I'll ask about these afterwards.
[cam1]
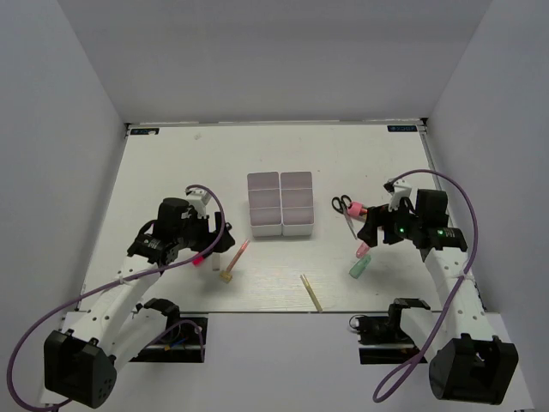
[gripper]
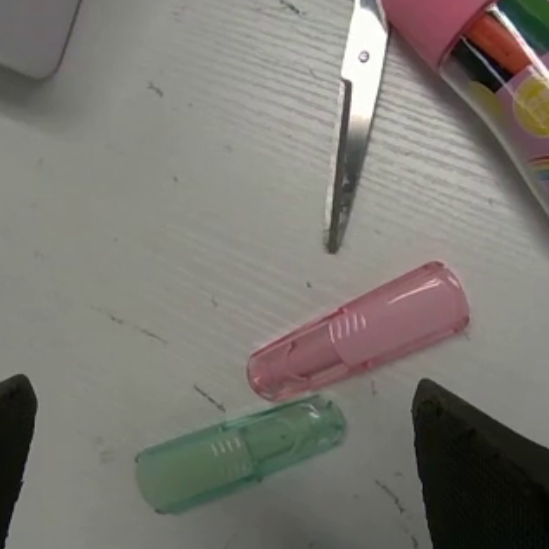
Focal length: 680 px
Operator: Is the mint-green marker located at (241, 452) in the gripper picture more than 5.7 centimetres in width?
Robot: no
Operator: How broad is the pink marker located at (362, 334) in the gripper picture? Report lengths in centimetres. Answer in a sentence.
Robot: My estimate is 2.6 centimetres.
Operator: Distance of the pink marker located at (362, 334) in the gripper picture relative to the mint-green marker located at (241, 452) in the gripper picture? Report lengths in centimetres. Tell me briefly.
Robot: Roughly 6.5 centimetres in a straight line.
